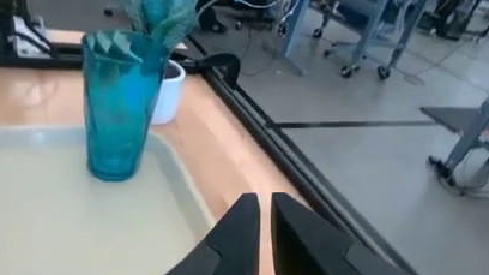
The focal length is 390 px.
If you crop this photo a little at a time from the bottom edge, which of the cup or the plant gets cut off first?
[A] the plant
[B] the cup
B
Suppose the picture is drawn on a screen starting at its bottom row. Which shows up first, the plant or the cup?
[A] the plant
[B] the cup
B
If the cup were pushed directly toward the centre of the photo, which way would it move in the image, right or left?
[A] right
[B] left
A
